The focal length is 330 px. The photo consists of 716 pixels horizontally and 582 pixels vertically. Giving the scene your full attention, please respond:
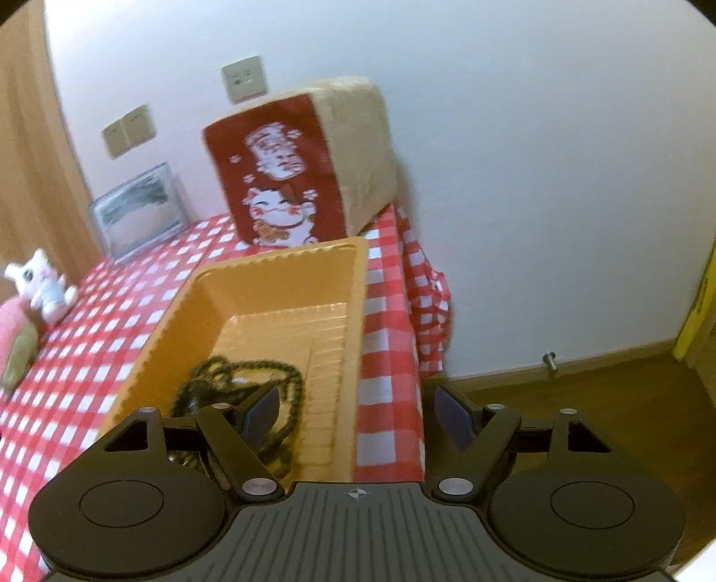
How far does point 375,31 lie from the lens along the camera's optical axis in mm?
462

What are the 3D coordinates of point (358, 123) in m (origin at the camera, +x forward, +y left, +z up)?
(0.389, -0.001, 0.242)

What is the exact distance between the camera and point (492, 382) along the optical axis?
1.037m

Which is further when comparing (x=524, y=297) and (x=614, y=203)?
(x=524, y=297)

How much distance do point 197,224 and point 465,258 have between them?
0.638 meters

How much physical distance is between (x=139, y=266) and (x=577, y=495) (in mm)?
753

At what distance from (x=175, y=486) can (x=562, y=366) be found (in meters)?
1.200

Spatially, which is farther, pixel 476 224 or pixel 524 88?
pixel 476 224

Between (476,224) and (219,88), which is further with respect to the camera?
(476,224)

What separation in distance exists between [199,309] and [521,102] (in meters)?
0.680

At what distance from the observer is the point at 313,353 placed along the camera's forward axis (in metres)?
0.308

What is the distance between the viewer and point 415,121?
1.892 ft

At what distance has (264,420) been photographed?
110 millimetres

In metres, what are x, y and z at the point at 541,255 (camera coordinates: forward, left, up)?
(0.743, -0.462, 0.135)

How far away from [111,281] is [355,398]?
0.675 m

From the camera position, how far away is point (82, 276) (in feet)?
2.143

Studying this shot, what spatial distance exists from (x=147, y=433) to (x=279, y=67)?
676 millimetres

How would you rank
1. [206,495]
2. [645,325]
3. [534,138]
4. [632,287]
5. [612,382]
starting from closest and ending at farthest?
[206,495], [534,138], [632,287], [645,325], [612,382]

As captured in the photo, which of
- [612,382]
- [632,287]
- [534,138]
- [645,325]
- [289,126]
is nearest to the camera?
[289,126]

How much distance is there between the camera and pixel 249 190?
1.496ft

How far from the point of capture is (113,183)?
2.149 ft

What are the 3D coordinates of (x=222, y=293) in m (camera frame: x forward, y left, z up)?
(0.364, 0.155, 0.018)

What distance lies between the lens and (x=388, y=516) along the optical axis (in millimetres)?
48
